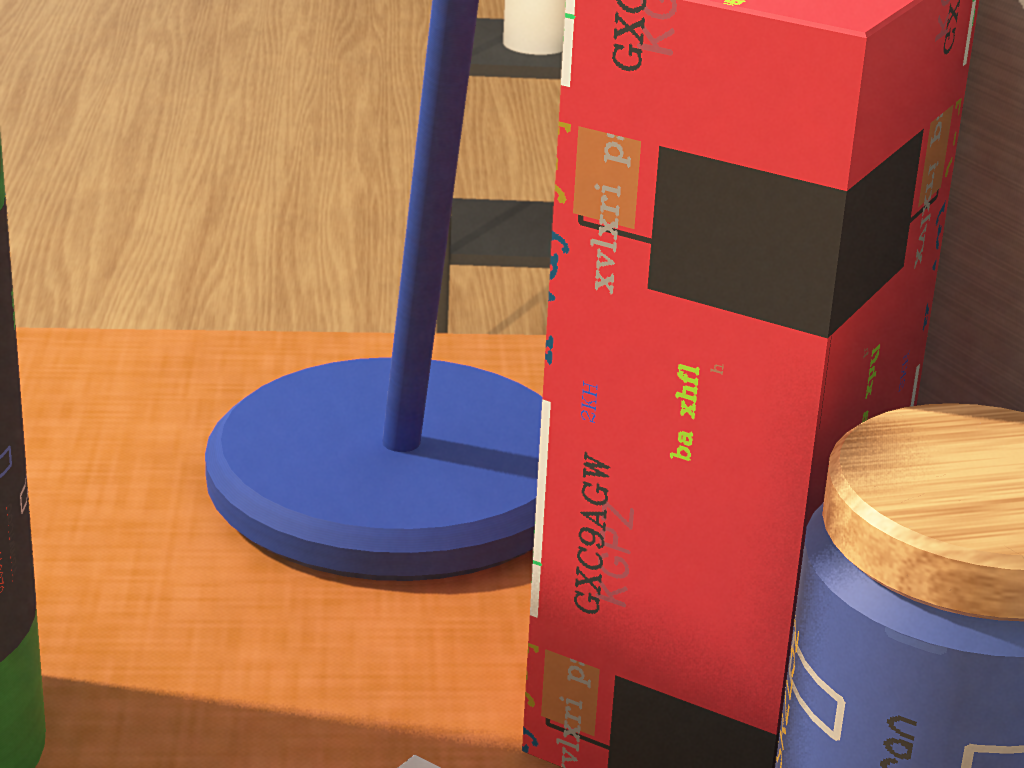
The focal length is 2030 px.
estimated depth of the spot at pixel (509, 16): 225 centimetres
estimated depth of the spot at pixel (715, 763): 50 centimetres
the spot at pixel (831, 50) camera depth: 41 centimetres
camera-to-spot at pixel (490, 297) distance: 279 centimetres
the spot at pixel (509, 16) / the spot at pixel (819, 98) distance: 187 centimetres
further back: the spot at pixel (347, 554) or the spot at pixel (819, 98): the spot at pixel (347, 554)
